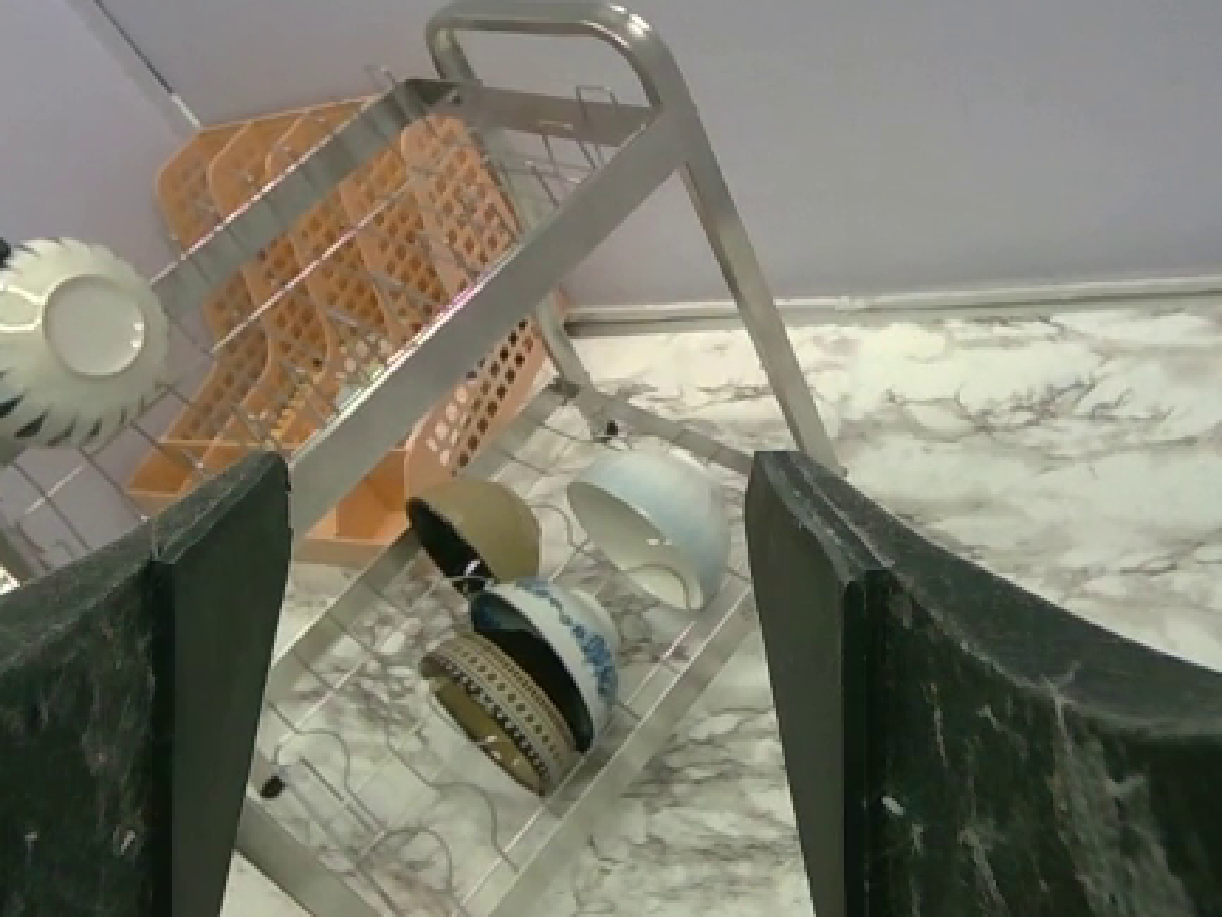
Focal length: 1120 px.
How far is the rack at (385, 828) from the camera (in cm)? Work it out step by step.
Real size ~ 43.5 cm
Edge pixels: (192, 238), (720, 665)
Apparent size = sqrt((720 - 192)**2 + (665 - 238)**2) = 679 px
Depth = focal length * real size / apparent size = 1120 * 43.5 / 679 = 71.8 cm
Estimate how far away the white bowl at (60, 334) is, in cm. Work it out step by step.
Real size ~ 10.4 cm
Edge pixels: (56, 241), (56, 444)
Apparent size = 444 - 241 = 203 px
Depth = focal length * real size / apparent size = 1120 * 10.4 / 203 = 57.4 cm
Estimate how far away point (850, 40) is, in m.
0.80
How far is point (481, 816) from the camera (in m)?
0.73
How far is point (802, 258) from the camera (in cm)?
95.9
